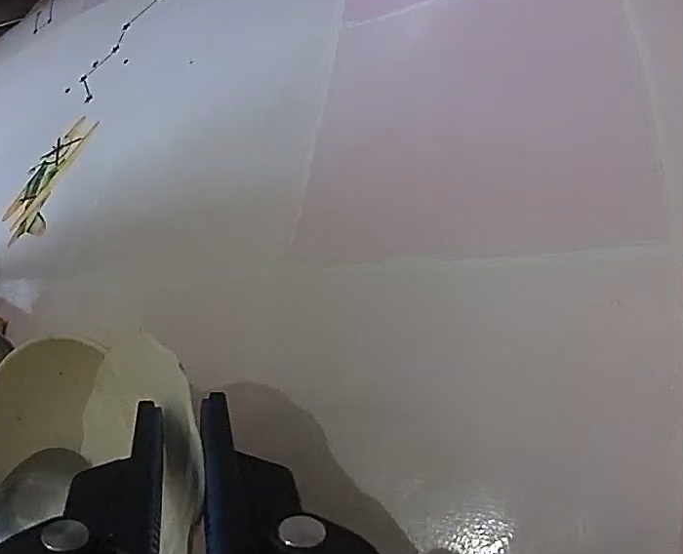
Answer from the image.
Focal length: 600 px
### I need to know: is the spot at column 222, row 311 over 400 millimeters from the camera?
no

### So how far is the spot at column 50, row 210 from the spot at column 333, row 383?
169 millimeters

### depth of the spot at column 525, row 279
128 millimeters

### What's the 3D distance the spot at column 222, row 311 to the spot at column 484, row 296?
73 millimeters

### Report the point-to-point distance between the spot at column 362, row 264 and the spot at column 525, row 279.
42 millimeters

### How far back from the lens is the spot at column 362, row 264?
150 millimeters

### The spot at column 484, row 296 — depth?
131 millimeters

